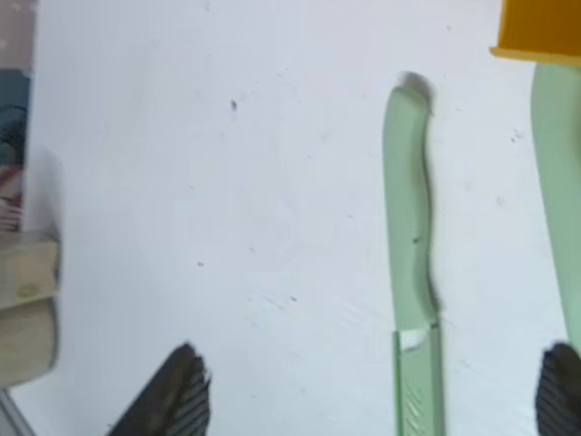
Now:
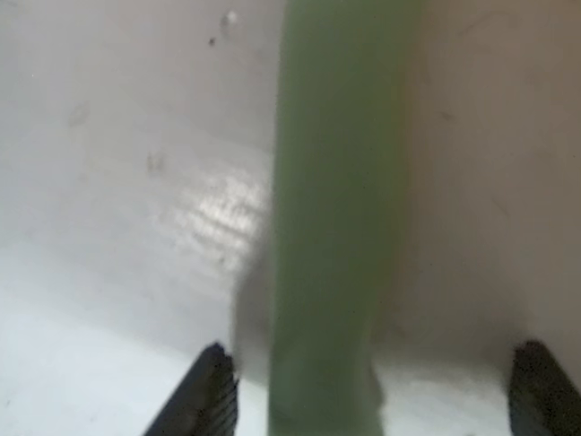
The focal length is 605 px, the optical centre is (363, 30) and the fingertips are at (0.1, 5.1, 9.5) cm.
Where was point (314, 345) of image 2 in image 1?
[576, 276]
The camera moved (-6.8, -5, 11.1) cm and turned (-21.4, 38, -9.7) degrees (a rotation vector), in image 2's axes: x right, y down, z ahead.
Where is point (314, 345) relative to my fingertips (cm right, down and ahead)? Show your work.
Same point in image 1: (576, 276)
Lens distortion: small
Corrected for the turn = (576, 276) rotated by (21.4, -38, 9.7) degrees = (133, 28)
Parallax in y = 28 - 345 = -317 px
Pixels from centre = 28 - 30 = -2 px
Depth = (focal length × move down - pixels from centre × move ahead) / parallax = (605 × (-5) - (-2) × 11.1) / (-317) = (-3025 - (-22.2)) / (-317) = -3002.8 / (-317) = 9.5 cm
Right of the camera ≈ -0.8 cm
Down from the camera ≈ 4.6 cm
Offset = (right, down, depth) - fingertips = (-0.8, 4.6, 9.5) - (0.1, 5.1, 9.5) = (-0.9, -0.5, 0.0) cm
Between the fingers? yes
